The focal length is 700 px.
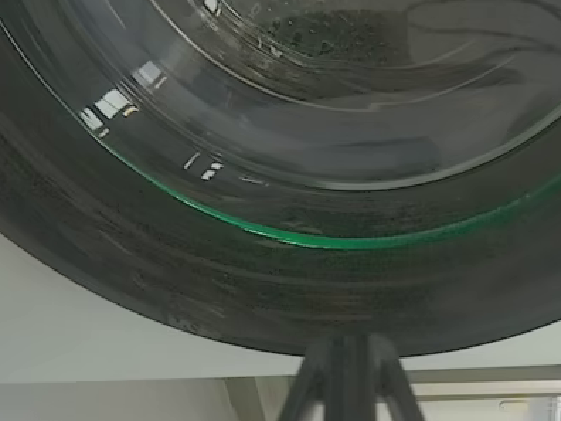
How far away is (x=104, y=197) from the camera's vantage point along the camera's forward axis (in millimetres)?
372

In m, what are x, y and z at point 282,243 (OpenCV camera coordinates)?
(0.002, 0.018, 0.381)

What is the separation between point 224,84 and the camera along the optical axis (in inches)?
15.74

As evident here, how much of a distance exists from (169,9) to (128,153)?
0.085 m

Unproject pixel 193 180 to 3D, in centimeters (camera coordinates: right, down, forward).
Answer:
(-4.6, -1.6, 37.9)

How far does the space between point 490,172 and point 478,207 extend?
0.77 inches

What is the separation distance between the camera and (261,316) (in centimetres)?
39.5

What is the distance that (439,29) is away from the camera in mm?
369

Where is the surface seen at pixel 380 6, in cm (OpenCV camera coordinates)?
(5.5, -11.0, 37.5)

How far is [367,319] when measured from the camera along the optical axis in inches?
15.24

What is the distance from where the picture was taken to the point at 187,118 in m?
0.396

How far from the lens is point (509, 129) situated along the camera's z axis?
0.357 metres

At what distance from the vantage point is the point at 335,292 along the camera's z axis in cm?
38.5

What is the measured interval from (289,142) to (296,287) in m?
0.082

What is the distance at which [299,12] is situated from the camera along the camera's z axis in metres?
0.387

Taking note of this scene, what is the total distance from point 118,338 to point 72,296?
0.042m

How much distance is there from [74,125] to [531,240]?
0.794 feet
